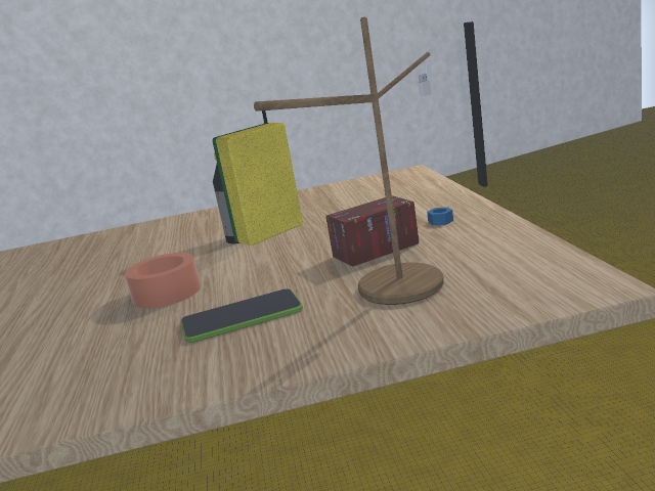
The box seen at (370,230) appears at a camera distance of 38.7 inches.
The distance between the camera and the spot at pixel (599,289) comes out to 30.3 inches.
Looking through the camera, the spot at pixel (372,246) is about 39.0 inches away.
